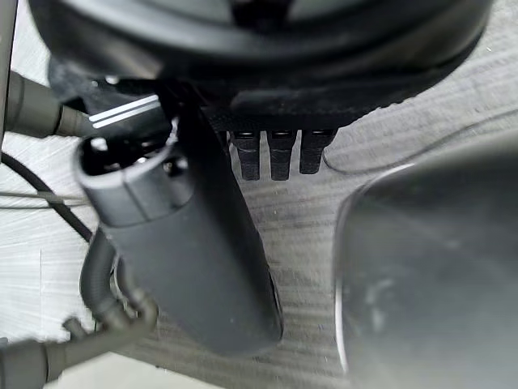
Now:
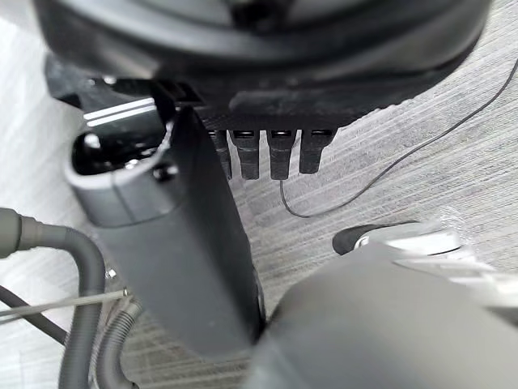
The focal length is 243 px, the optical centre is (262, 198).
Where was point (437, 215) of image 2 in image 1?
hidden
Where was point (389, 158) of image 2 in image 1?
[454, 121]
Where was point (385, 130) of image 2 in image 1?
[458, 89]
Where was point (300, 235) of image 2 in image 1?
[331, 189]
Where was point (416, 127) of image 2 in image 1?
[494, 91]
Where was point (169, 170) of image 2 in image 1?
moved
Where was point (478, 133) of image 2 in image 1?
out of view
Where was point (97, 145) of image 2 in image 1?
on the gripper
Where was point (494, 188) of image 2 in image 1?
out of view
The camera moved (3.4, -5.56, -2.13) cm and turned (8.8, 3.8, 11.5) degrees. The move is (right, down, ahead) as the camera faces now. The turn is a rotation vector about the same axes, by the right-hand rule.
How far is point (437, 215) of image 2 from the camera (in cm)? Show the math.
In image 1: hidden, so can't triangulate
Depth ≈ 51.6 cm
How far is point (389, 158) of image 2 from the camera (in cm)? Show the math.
In image 1: (454, 121)
Lens distortion: small
With the camera's turn undone = (454, 121) rotated by (-8.8, -3.8, -11.5) degrees = (408, 131)
Shift in y = 131 − 158 = -27 px
Pixels from centre = 131 − 198 = -67 px
Depth = (focal length × move down − pixels from centre × move ahead) / shift = (243 × (-5.56) − (-67) × (-2.13)) / (-27) = (-1351.08 − 142.71) / (-27) = -1493.79 / (-27) = 55.3 cm
